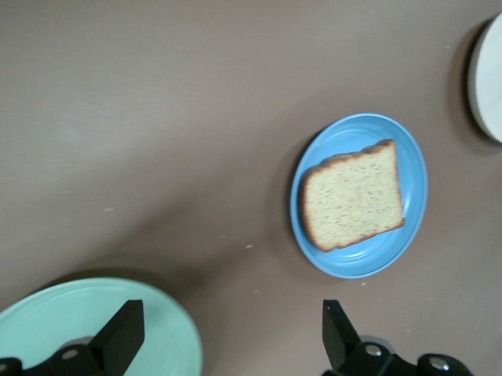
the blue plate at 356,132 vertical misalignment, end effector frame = Up by 12 centimetres.
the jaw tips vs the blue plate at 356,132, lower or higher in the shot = Lower.
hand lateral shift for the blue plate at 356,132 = Right by 14 centimetres.
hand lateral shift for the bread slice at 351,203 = Right by 13 centimetres.
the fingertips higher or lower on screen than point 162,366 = Higher.
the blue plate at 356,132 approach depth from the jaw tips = 22 centimetres.
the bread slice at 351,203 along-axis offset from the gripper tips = 20 centimetres.
